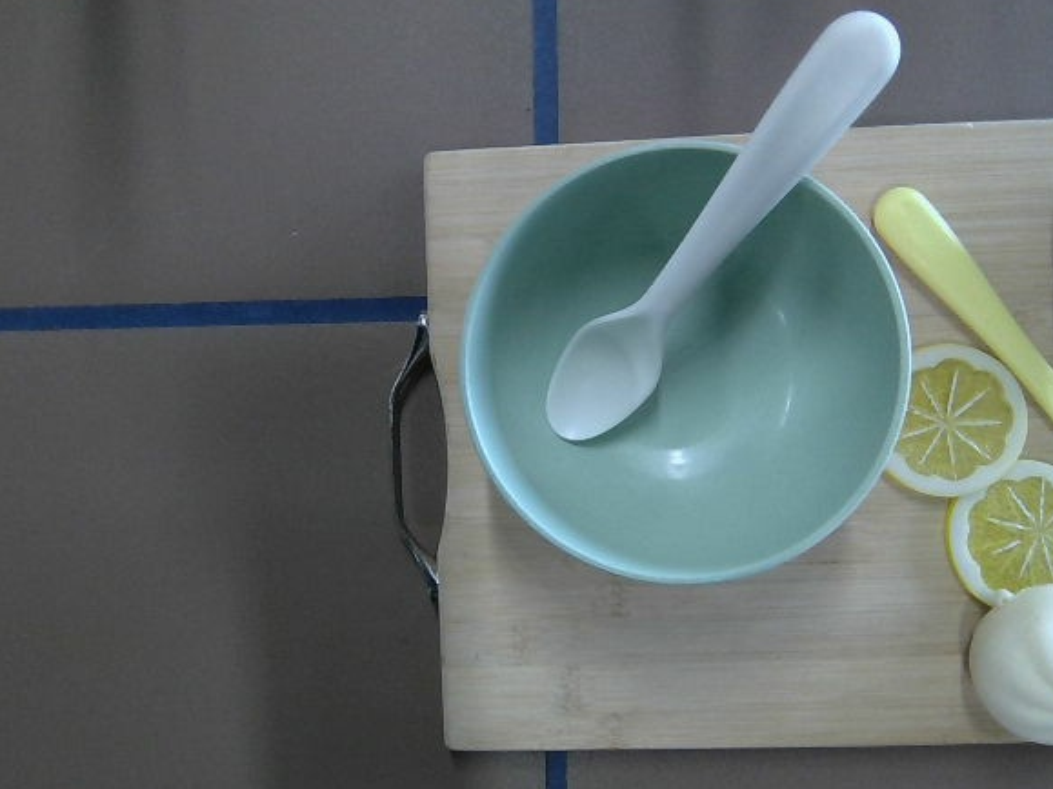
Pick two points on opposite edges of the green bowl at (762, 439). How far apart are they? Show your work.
Physical span ~ 13.5 cm
Edges: (478, 280), (891, 449)
Span in pixels = sqrt((891 - 478)**2 + (449 - 280)**2) = 446 px
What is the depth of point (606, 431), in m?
0.31
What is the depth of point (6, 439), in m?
0.36
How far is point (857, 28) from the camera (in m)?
0.22
